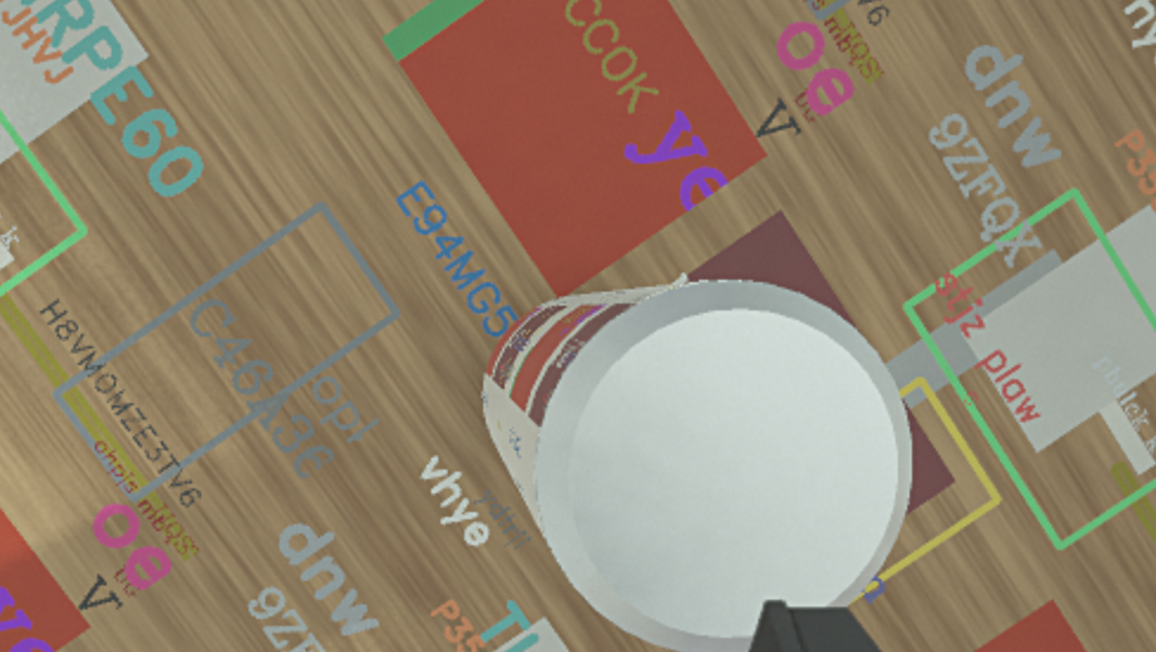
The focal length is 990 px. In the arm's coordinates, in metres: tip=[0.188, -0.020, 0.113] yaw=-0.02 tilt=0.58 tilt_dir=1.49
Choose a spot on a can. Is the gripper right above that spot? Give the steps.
Can: pixel (702, 454)
Going straight down, the gripper lands at: (400, 438)
Gap right in the picture ≈ 0.045 m
Gap up in the picture ≈ 0.015 m
Picture right, in the arm's axes = (cos(yaw), sin(yaw)) = (cos(-0.02), sin(-0.02)) = (1.000, -0.020)
Picture up, in the arm's axes = (-sin(yaw), cos(yaw)) = (0.020, 1.000)
Move = gap right × picture right + gap up × picture up = 0.045 × (1.000, -0.020) + 0.015 × (0.020, 1.000) = (0.045, 0.014) m
Goal = tip + move = (0.188, -0.020) + (0.045, 0.014) = (0.233, -0.006) m
Length of the move = √(0.045² + 0.014²) = 0.047 m
Lined up (within 0.02 m)? 0.047 ≥ 0.02, so no
